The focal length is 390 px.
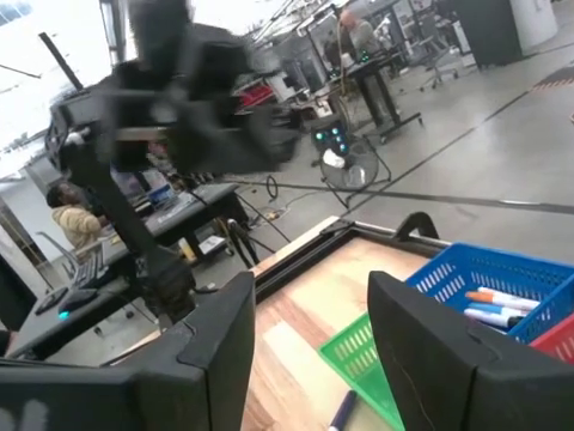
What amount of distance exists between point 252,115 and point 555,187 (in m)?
2.437

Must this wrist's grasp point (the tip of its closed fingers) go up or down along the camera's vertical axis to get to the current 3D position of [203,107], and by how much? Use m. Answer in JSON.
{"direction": "up", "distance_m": 0.105}

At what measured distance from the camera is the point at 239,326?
0.082 meters

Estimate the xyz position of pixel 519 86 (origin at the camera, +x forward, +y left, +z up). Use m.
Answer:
(4.171, -2.465, 1.365)

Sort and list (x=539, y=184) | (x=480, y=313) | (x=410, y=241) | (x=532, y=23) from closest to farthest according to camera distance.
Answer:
(x=480, y=313) < (x=410, y=241) < (x=539, y=184) < (x=532, y=23)

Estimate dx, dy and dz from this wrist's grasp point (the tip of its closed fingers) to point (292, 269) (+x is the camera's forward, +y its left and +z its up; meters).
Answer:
(0.648, -0.003, -0.087)

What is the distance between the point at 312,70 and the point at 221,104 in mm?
4626

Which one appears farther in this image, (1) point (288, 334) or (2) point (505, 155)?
(2) point (505, 155)

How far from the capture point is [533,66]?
15.150 ft

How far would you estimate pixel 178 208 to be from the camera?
124.3 cm

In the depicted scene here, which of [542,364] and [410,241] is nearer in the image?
[542,364]

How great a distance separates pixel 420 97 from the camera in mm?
5393

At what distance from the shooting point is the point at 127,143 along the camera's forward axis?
307mm

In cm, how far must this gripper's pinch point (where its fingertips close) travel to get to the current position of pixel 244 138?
24.6

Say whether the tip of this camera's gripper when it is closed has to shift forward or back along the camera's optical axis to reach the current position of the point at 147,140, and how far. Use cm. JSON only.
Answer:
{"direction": "forward", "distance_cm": 20.3}

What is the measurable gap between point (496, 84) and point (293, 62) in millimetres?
2456

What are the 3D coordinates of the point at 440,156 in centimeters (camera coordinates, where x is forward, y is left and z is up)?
(352.2, -137.5, 53.2)

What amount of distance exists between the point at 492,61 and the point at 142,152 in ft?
19.238

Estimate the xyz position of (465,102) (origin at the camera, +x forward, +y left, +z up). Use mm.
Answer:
(4614, -2098, 1330)

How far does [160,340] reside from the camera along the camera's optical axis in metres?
0.067

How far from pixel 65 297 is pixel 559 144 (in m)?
3.040

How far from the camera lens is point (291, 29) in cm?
455.9

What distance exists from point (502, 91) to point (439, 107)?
0.830 m

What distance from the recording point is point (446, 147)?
3644 millimetres

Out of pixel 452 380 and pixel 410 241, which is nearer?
pixel 452 380

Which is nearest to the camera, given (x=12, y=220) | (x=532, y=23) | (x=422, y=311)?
(x=422, y=311)

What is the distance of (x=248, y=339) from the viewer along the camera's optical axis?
0.092m
